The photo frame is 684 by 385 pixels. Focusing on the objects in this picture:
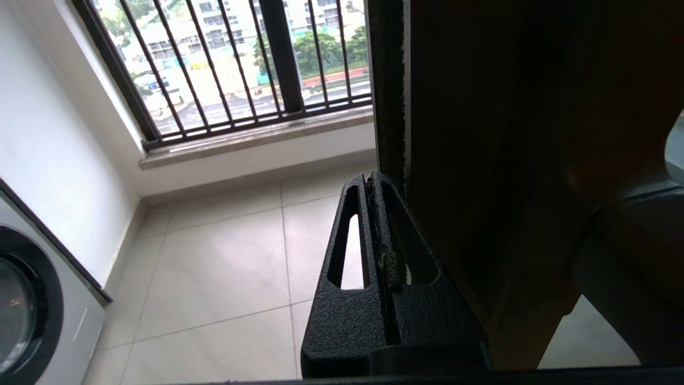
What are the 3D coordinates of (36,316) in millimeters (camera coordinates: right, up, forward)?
(-939, -385, 1063)

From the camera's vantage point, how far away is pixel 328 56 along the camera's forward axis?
2.064 m

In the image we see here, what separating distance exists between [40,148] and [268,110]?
3.786 ft

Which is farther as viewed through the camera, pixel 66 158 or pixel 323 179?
pixel 323 179

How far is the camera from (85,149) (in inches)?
62.84

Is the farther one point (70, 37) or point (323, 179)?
point (323, 179)

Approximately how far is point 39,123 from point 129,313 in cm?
84.1

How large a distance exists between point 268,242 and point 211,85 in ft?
3.161

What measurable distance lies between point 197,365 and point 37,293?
0.563 metres

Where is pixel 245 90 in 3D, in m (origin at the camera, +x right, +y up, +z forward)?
(-0.565, 0.603, 2.047)

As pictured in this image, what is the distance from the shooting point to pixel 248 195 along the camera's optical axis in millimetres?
2062

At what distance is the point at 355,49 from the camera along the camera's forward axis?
81.68 inches

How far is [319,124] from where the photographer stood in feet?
6.916

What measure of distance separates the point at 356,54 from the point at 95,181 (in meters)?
1.550

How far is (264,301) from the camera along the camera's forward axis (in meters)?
1.463

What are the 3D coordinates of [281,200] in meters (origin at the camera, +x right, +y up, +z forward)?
(-0.342, -0.049, 2.004)

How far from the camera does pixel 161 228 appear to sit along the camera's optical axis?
1.900m

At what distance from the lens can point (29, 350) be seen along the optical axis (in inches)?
39.51

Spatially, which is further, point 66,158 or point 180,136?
point 180,136

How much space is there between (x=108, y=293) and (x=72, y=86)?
961 millimetres

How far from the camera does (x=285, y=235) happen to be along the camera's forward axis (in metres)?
1.778
